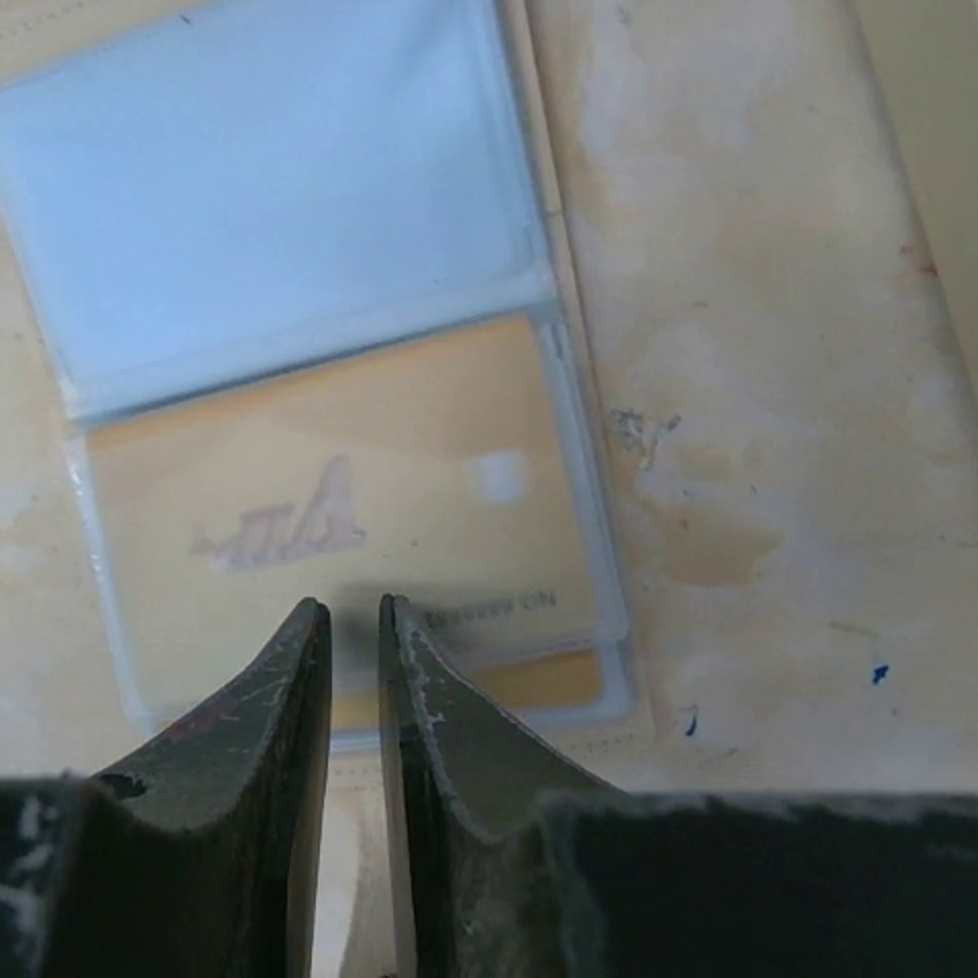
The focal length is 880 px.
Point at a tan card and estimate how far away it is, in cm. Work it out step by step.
Location: (355, 479)
Endpoints: (110, 582), (564, 476)
Apparent span = √((564 - 110)² + (582 - 476)²) = 466 px
Real span ≈ 8.7 cm
Depth = focal length × real span / apparent span = 880 × 8.7 / 466 = 16.4 cm
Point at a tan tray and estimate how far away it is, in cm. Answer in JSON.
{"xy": [944, 56], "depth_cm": 10.7}
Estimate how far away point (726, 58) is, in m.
0.140
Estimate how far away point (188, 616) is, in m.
0.164
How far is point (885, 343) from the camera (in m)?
0.145
